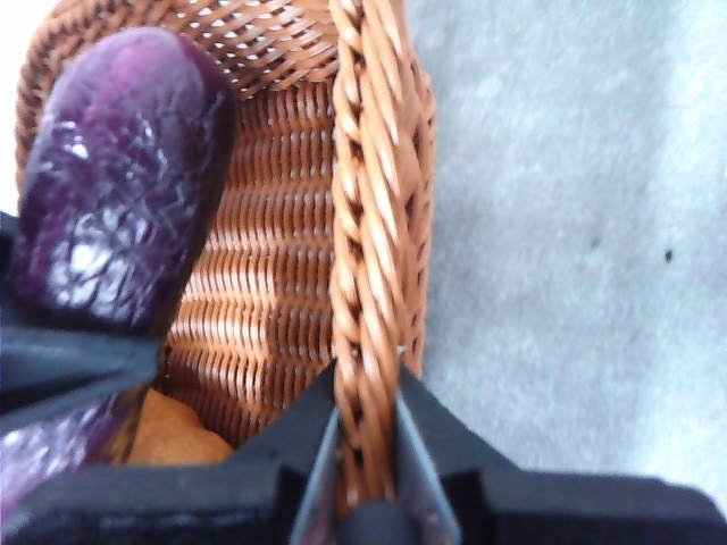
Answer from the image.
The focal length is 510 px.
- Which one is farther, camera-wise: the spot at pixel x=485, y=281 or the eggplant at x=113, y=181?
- That would be the spot at pixel x=485, y=281.
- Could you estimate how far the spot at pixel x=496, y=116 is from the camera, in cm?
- The spot at pixel x=496, y=116 sits about 21.9 cm away.
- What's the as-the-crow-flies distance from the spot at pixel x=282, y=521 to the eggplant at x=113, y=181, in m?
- Looks like 0.095 m.
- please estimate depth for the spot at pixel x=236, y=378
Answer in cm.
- Around 22.6 cm.
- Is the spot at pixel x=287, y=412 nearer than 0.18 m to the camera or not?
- Yep
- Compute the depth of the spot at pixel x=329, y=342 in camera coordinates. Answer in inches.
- About 7.8 in from the camera.
